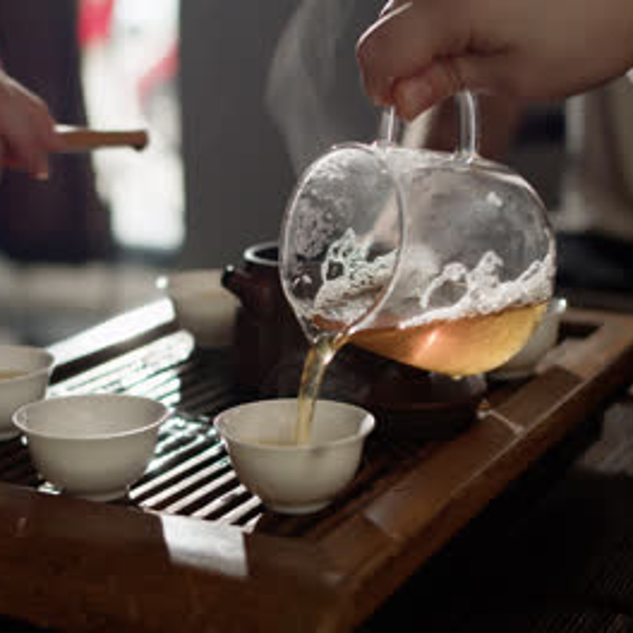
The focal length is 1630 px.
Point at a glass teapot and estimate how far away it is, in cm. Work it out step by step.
Position in the image: (418, 252)
Edges: (284, 221), (552, 284)
Size in pixels = √((552 − 284)² + (284 − 221)²) = 275 px
True size ≈ 11.7 cm
Depth = focal length × true size ÷ size in pixels = 1630 × 11.7 ÷ 275 = 69.3 cm
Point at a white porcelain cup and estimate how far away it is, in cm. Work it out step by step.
Position in the image: (291, 459)
Edges: (226, 447), (360, 454)
Size in pixels = √((360 − 226)² + (454 − 447)²) = 134 px
True size ≈ 5.3 cm
Depth = focal length × true size ÷ size in pixels = 1630 × 5.3 ÷ 134 = 64.5 cm
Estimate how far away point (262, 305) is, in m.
0.778
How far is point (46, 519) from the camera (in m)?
0.633
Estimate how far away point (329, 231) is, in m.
0.706
